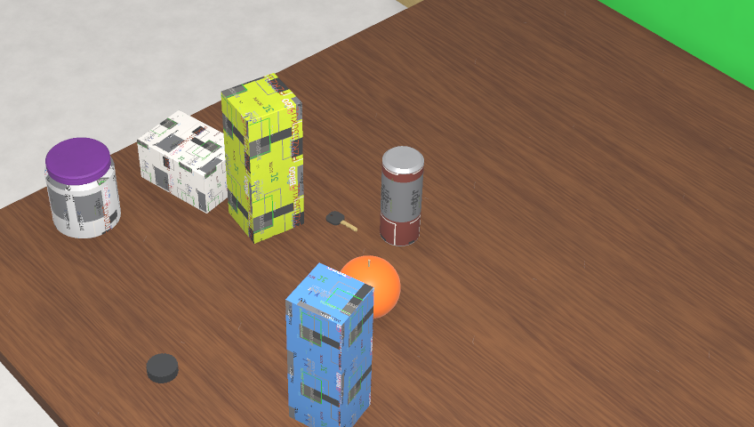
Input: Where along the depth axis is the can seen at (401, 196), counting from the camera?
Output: 6 ft
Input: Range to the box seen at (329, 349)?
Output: 5 ft
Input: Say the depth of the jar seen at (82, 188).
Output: 6 ft
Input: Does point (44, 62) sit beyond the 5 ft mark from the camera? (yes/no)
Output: yes
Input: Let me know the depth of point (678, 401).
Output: 5 ft
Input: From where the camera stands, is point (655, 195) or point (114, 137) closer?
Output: point (655, 195)
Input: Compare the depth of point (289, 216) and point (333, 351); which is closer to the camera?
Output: point (333, 351)
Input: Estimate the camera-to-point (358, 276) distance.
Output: 5 ft
